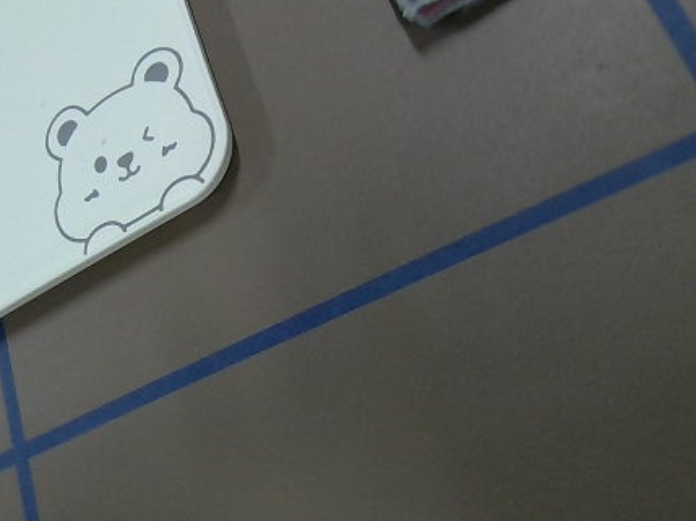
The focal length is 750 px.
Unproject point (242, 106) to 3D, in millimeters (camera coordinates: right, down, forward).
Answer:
(-58, -84, 410)

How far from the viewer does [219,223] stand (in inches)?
15.67

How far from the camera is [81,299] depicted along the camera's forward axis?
42.2cm

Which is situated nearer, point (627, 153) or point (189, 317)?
point (627, 153)

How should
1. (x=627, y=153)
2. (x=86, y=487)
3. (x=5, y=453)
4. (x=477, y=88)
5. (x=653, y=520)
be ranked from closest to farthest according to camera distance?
(x=653, y=520)
(x=627, y=153)
(x=477, y=88)
(x=86, y=487)
(x=5, y=453)

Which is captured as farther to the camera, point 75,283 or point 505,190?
point 75,283

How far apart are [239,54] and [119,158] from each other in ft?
0.303

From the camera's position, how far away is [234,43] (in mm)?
424

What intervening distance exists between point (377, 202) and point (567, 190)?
0.087 metres

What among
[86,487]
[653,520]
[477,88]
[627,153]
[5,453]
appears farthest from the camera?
[5,453]

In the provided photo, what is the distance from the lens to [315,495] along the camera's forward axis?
340mm

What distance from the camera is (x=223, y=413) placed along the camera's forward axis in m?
0.370

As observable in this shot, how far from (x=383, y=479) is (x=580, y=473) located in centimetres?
8.2

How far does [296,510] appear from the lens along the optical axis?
34.2 centimetres

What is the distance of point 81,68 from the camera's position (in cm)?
46.3

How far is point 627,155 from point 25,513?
0.359 meters

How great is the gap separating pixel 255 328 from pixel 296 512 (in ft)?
0.299

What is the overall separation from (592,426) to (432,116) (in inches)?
6.24

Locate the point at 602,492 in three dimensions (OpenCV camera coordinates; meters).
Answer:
(0.099, 0.091, 0.297)

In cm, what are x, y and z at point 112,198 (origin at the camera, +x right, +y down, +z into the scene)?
(-13.6, -3.6, 42.7)

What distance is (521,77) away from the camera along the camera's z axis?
35.2 centimetres

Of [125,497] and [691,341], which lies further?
[125,497]

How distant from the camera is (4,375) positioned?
43.2 cm
